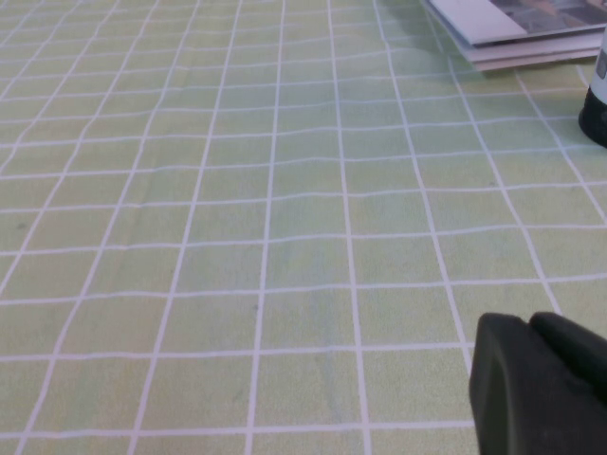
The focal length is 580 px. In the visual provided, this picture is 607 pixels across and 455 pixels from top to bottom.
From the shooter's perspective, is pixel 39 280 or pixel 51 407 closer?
pixel 51 407

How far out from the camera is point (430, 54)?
48.5 cm

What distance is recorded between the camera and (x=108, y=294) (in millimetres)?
321

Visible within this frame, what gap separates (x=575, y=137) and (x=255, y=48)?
0.30m

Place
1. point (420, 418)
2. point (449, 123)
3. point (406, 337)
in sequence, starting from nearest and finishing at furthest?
1. point (420, 418)
2. point (406, 337)
3. point (449, 123)

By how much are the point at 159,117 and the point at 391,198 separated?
0.711 feet

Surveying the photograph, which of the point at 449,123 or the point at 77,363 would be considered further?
the point at 449,123

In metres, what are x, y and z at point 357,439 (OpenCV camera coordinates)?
(0.021, 0.083, 0.234)

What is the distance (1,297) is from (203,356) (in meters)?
0.14

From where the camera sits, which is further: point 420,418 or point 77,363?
point 77,363

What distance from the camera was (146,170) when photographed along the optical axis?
0.41m

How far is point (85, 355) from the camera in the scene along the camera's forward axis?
29.0cm

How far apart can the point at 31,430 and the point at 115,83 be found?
34.5cm

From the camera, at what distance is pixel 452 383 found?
0.25 m

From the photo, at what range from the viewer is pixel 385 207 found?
0.34 meters

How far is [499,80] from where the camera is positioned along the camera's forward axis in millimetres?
438

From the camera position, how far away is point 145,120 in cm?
46.2

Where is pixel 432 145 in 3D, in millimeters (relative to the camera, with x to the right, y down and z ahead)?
(85, -59, 386)

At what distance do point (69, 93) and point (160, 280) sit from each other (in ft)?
0.91

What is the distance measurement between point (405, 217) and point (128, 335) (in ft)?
0.54

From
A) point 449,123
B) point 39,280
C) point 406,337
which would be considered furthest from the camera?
point 449,123

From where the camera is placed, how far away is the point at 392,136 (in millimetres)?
401

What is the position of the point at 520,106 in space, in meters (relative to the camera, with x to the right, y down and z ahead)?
(0.150, -0.089, 0.407)
